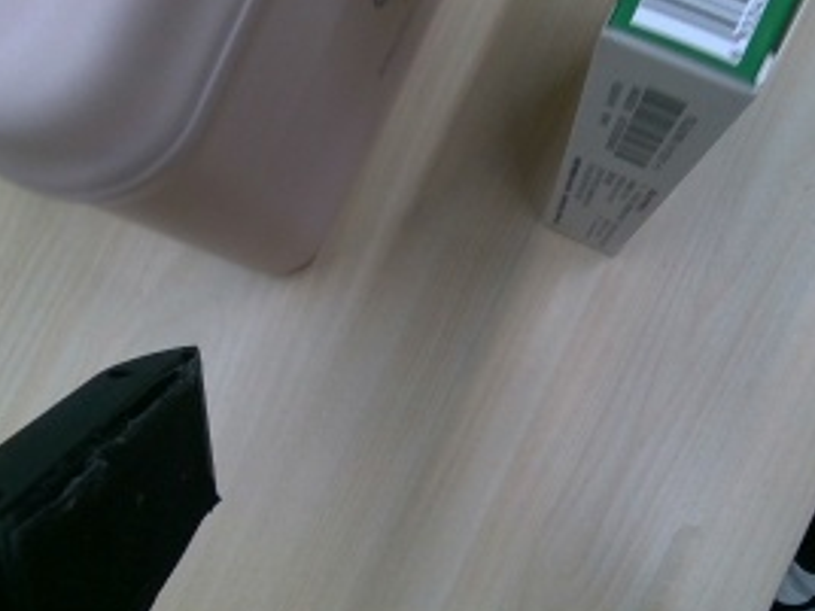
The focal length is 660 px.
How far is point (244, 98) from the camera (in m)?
0.143
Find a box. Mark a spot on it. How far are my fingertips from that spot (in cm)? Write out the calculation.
Where the fingertips would meet: pixel (523, 381), depth: about 11.4 cm
Box: pixel (697, 25), depth: about 10.6 cm
Forward = object depth - fingertip depth = 10.6 - 11.4 = -0.8 cm
Right of the fingertips: about 2.8 cm
Down from the fingertips: about -5.8 cm
Distance = sqrt(forward^2 + right^2 + down^2) = sqrt((-0.8)^2 + 2.8^2 + (-5.8)^2) = 6.5 cm
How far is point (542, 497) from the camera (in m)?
0.242
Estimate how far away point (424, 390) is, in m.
0.246
